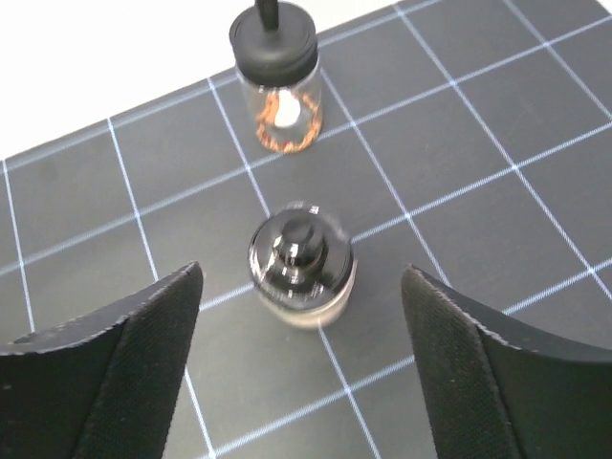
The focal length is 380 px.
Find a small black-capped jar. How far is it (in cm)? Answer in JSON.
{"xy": [273, 33], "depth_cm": 25.3}
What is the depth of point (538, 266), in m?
0.30
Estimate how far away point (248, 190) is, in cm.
33.8
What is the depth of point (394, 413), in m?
0.27
